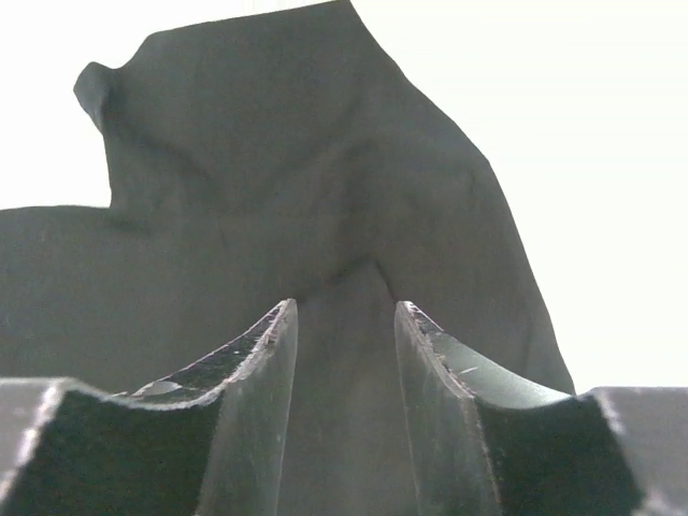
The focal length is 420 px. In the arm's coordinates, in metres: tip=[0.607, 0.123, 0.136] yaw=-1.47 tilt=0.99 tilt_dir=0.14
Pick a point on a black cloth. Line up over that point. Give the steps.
Black cloth: pixel (283, 167)
Going straight down, the gripper lands at: (356, 305)
Offset right in the image ≈ -0.045 m
Offset up in the image ≈ 0.085 m
Image right, in the arm's axes = (cos(yaw), sin(yaw)) = (cos(-1.47), sin(-1.47)) = (0.101, -0.995)
Image up, in the arm's axes = (-sin(yaw), cos(yaw)) = (0.995, 0.101)
Move = offset right × image right + offset up × image up = -0.045 × (0.101, -0.995) + 0.085 × (0.995, 0.101) = (0.080, 0.053) m
New position = tip + move = (0.607, 0.123) + (0.080, 0.053) = (0.687, 0.176) m
Length of the move = √(0.080² + 0.053²) = 0.096 m
Lined up already (within 0.02 m)? 0.096 ≥ 0.02, so no
